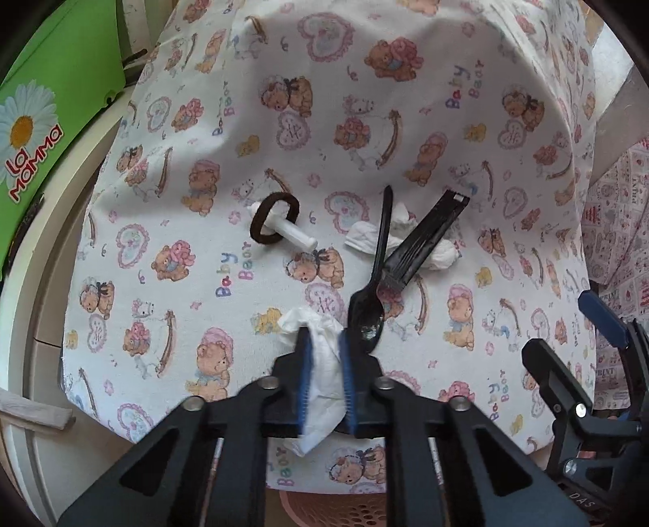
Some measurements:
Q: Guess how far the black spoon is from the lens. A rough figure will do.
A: approximately 0.14 m
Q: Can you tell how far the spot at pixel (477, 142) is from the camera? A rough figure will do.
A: approximately 0.14 m
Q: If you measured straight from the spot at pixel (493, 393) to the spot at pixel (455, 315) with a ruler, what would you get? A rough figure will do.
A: approximately 0.07 m
